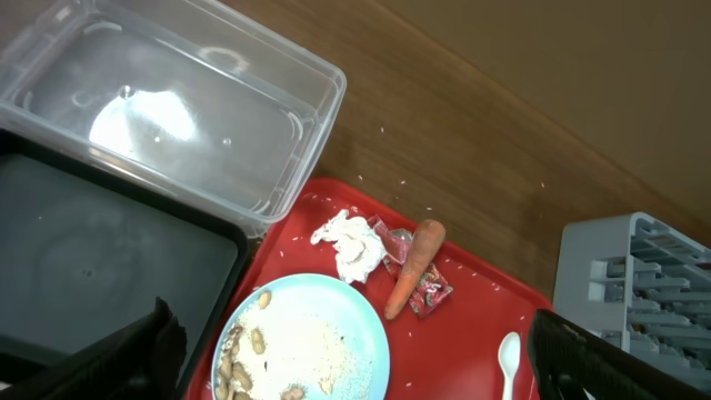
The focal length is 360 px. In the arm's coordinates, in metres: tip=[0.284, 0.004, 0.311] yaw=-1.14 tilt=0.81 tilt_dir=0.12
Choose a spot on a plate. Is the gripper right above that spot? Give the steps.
Plate: pixel (312, 292)
Spot straight below the gripper: (262, 316)
Error right in the picture ≈ 0.053 m
Error up in the picture ≈ 0.026 m
Picture right, in the arm's axes = (cos(yaw), sin(yaw)) = (cos(-1.14), sin(-1.14)) = (0.418, -0.909)
Picture up, in the arm's axes = (-sin(yaw), cos(yaw)) = (0.909, 0.418)
Move = error right · picture right + error up · picture up = 0.053 · (0.418, -0.909) + 0.026 · (0.909, 0.418) = (0.046, -0.037) m
New position = tip + move = (0.284, 0.004) + (0.046, -0.037) = (0.330, -0.033) m
Distance to move = √(0.046² + (-0.037)²) = 0.059 m
Lined up (within 0.02 m)? 0.059 ≥ 0.02, so no
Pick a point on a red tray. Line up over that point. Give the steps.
Red tray: pixel (446, 343)
Spot straight below the gripper: (262, 316)
Error right in the picture ≈ 0.225 m
Error up in the picture ≈ -0.030 m
Picture right, in the arm's axes = (cos(yaw), sin(yaw)) = (cos(-1.14), sin(-1.14)) = (0.418, -0.909)
Picture up, in the arm's axes = (-sin(yaw), cos(yaw)) = (0.909, 0.418)
Move = error right · picture right + error up · picture up = 0.225 · (0.418, -0.909) + (-0.030) · (0.909, 0.418) = (0.067, -0.217) m
New position = tip + move = (0.284, 0.004) + (0.067, -0.217) = (0.351, -0.213) m
Distance to move = √(0.067² + (-0.217)²) = 0.227 m
Lined up before the move (within 0.02 m)? 0.227 ≥ 0.02, so no
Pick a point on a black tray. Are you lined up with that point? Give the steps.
Black tray: pixel (109, 246)
Spot straight below the gripper: (262, 316)
Error right in the picture ≈ -0.156 m
Error up in the picture ≈ 0.065 m
Picture right, in the arm's axes = (cos(yaw), sin(yaw)) = (cos(-1.14), sin(-1.14)) = (0.418, -0.909)
Picture up, in the arm's axes = (-sin(yaw), cos(yaw)) = (0.909, 0.418)
Move = error right · picture right + error up · picture up = -0.156 · (0.418, -0.909) + 0.065 · (0.909, 0.418) = (-0.006, 0.169) m
New position = tip + move = (0.284, 0.004) + (-0.006, 0.169) = (0.278, 0.173) m
Distance to move = √((-0.006)² + 0.169²) = 0.169 m
Lined up (within 0.02 m)? 0.169 ≥ 0.02, so no
